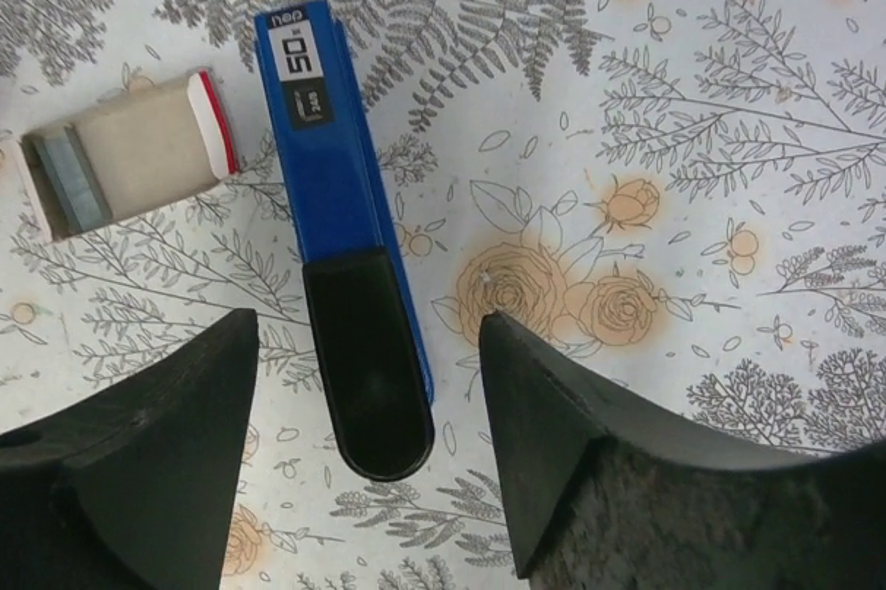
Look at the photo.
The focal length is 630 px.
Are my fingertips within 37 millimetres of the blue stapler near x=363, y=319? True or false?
true
